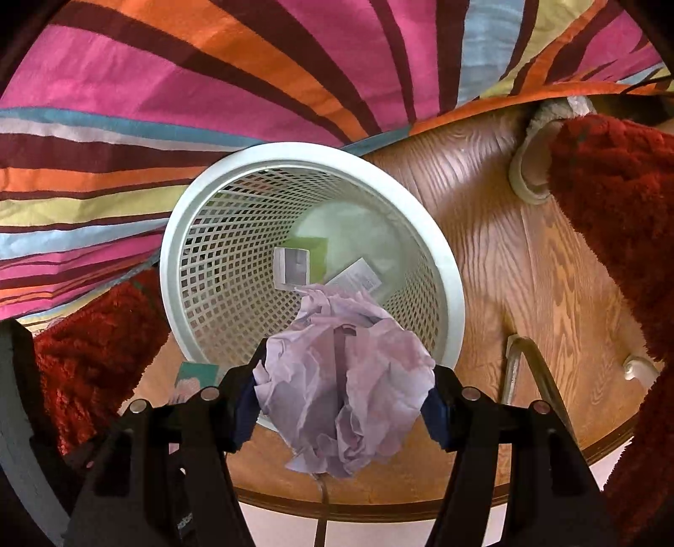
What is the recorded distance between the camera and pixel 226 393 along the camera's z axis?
0.075 metres

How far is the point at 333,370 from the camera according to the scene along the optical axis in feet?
0.267

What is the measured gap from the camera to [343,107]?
0.130 m

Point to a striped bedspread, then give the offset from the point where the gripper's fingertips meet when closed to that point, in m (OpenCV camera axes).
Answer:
(211, 84), offset (-0.051, -0.111, -0.060)

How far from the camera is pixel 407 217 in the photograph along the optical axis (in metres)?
0.130

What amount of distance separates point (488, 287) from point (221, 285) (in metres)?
0.349

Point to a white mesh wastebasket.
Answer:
(447, 294)

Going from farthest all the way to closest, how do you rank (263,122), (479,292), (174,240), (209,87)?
(479,292) → (174,240) → (263,122) → (209,87)

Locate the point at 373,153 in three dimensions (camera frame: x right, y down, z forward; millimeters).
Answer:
(42, -162, 311)

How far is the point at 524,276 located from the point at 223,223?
40.0 centimetres

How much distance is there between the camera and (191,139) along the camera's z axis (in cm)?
9.9

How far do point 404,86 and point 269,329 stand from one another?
0.843 feet

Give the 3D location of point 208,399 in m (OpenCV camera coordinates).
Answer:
(-0.043, 0.040, 0.069)

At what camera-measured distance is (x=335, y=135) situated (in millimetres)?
174

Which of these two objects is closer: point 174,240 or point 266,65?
point 266,65

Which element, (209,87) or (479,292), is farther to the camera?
(479,292)

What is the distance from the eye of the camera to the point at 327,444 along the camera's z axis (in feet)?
0.257

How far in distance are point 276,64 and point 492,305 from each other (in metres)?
0.393

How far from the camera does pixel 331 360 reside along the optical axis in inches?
3.26
